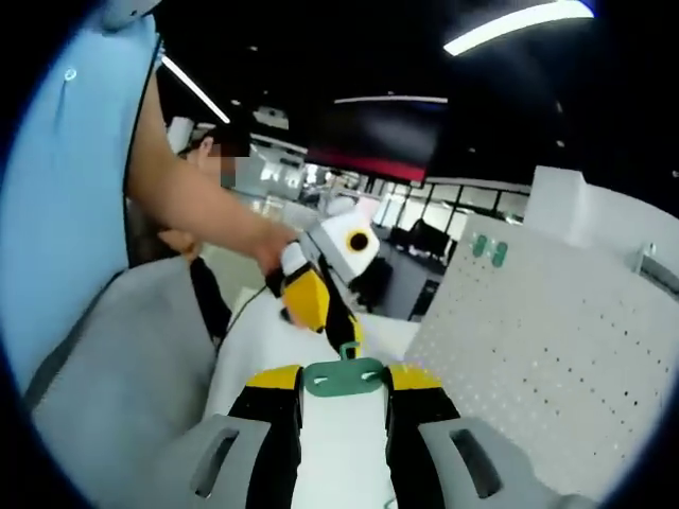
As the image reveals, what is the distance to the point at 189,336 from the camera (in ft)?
0.830

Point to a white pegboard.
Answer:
(541,339)

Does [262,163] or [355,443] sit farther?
[262,163]

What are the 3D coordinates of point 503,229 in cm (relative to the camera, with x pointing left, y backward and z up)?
(-27.5, -31.2, 5.7)

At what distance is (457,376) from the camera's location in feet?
1.050

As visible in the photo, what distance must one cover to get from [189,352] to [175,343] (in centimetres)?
3.2

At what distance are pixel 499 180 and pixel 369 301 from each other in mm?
3174

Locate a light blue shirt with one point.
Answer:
(64,212)

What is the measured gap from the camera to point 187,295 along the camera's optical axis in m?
0.262

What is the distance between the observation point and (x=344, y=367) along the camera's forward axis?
0.107m

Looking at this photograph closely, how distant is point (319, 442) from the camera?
0.233 m

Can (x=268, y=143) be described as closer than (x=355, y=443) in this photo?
No

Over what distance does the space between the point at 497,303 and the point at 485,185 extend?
14.058 ft

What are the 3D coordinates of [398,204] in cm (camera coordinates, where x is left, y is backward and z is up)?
(-132.7, -516.9, 140.9)

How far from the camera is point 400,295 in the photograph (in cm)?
247.6

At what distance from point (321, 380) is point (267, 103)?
4.779 metres

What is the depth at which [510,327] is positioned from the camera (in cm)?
25.7

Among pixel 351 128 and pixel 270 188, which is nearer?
pixel 351 128

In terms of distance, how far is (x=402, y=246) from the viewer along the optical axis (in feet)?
9.564
